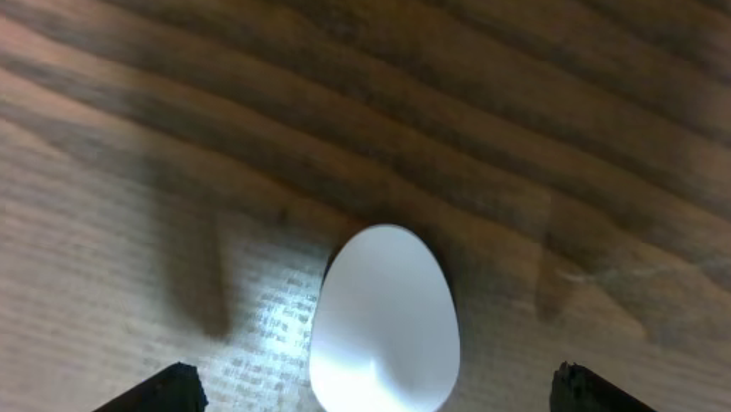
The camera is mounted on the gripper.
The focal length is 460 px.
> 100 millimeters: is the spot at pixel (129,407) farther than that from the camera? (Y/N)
N
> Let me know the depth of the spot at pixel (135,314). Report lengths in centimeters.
10.6
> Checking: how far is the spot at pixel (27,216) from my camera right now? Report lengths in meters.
0.099
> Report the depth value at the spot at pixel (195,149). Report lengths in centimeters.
9.5
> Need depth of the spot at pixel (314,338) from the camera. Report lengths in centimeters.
10.0
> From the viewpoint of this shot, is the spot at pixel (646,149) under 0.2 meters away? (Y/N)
Y
